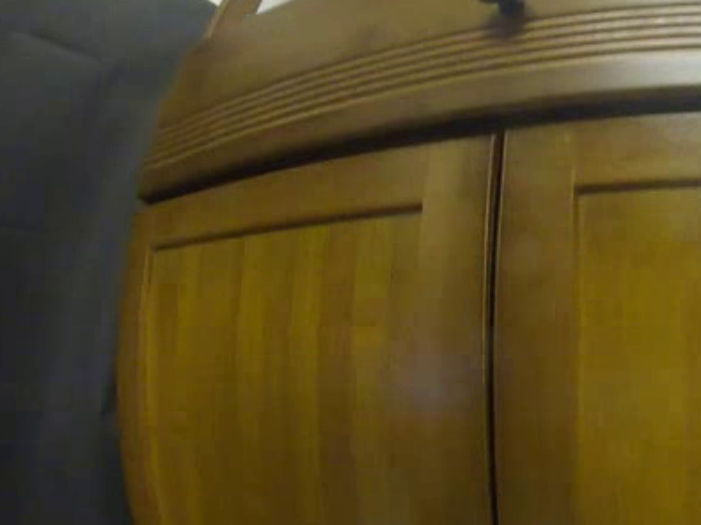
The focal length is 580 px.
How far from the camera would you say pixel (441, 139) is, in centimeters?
The camera is 25.3 cm from pixel (441, 139).
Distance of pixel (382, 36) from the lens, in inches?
Pixel (382, 36) sits about 11.6 in away.
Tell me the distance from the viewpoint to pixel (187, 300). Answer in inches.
Looks like 13.2 in.
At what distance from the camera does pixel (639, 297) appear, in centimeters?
I'd say 18.3 cm.
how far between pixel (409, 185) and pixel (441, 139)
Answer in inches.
Just about 1.1 in.
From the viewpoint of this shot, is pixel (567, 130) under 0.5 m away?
Yes.
